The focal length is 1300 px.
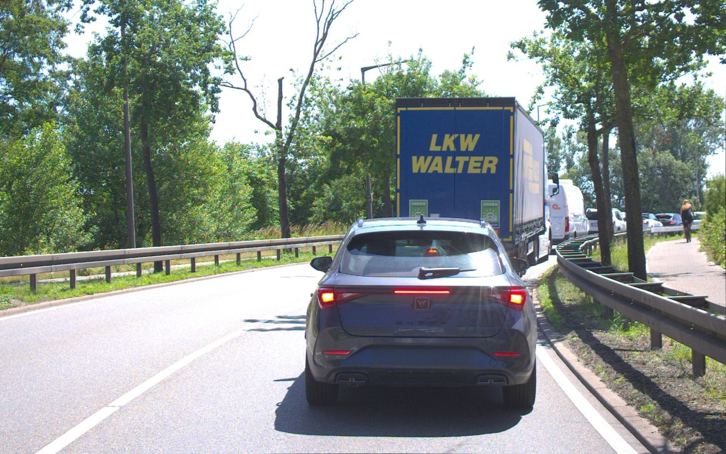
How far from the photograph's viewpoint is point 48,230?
41.3 metres

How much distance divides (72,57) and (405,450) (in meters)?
51.2

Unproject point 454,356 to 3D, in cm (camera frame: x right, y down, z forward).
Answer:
(64, 91, 887)

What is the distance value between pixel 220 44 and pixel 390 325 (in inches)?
985

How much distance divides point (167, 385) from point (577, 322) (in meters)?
6.51

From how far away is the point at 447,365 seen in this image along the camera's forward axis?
29.1 feet

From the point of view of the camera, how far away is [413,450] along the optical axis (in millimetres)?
8244

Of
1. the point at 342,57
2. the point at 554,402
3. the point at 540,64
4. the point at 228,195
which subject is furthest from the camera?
the point at 228,195

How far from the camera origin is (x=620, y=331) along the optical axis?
14.8 meters

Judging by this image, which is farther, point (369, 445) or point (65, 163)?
point (65, 163)

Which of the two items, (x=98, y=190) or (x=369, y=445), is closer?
(x=369, y=445)

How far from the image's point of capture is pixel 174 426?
9.07 m

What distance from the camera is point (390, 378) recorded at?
8.83 meters

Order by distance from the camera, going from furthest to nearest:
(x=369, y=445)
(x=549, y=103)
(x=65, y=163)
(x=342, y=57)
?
(x=342, y=57) > (x=65, y=163) > (x=549, y=103) > (x=369, y=445)

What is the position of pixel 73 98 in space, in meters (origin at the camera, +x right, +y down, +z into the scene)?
(-12.50, -5.34, 56.45)

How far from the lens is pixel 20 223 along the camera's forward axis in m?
41.0

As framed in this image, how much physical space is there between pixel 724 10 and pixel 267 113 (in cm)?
2642

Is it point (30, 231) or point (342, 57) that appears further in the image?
point (342, 57)

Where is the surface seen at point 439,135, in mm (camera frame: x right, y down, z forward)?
(1701, -1846, 27813)

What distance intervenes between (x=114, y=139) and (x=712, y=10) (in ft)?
87.9

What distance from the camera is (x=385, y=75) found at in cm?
5536

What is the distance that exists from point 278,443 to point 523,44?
2129 cm

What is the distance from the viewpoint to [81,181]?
137ft
